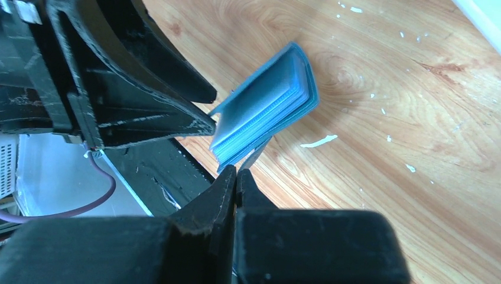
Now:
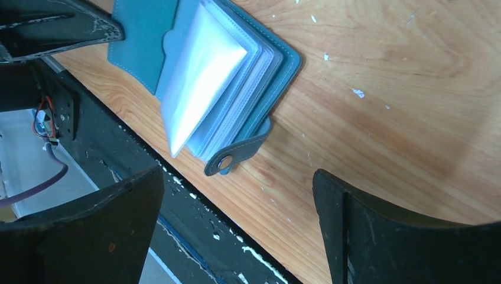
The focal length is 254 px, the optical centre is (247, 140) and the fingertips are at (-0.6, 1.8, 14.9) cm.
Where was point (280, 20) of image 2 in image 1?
[356, 105]
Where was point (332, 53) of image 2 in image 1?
[394, 137]
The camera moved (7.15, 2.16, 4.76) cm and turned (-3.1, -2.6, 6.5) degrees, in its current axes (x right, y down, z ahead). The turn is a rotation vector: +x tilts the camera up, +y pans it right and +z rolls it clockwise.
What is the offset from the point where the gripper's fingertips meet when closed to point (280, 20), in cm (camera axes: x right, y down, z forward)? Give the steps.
Same point in image 1: (356, 105)
Lens distortion: small
Without the rotation = (356, 105) rotated by (3.1, 2.6, -6.5) degrees = (365, 77)
Shift in x = 365 - 280 = 85 px
Pixels from centre = 365 - 247 = 118 px
Depth = (focal length × move right - pixels from centre × move ahead) / shift = (254 × 7.15 - 118 × 4.76) / 85 = (1816.1 - 561.68) / 85 = 1254.42 / 85 = 14.8 cm
Right of the camera = (x - centre x) × depth / focal length = (280 - 247) × 14.8 / 254 = 1.9 cm
Down from the camera = (y - centre y) × depth / focal length = (20 - 140) × 14.8 / 254 = -7.0 cm
From the fingertips = (right, down, depth) - fingertips = (1.9, -7.0, 14.8) - (-0.6, 1.8, 14.9) = (2.5, -8.8, -0.1) cm
Between the fingers? no
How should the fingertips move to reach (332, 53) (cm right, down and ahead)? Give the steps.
Same point in image 1: (394, 137)
Lens distortion: small
Without the rotation = (394, 137) rotated by (3.1, 2.6, -6.5) degrees = (408, 105)
Shift in x = 408 - 332 = 76 px
Pixels from centre = 408 - 247 = 161 px
Depth = (focal length × move right - pixels from centre × move ahead) / shift = (254 × 7.15 - 161 × 4.76) / 76 = (1816.1 - 766.36) / 76 = 1049.74 / 76 = 13.8 cm
Right of the camera = (x - centre x) × depth / focal length = (332 - 247) × 13.8 / 254 = 4.6 cm
Down from the camera = (y - centre y) × depth / focal length = (53 - 140) × 13.8 / 254 = -4.7 cm
From the fingertips = (right, down, depth) - fingertips = (4.6, -4.7, 13.8) - (-0.6, 1.8, 14.9) = (5.2, -6.5, -1.1) cm
Between the fingers? no
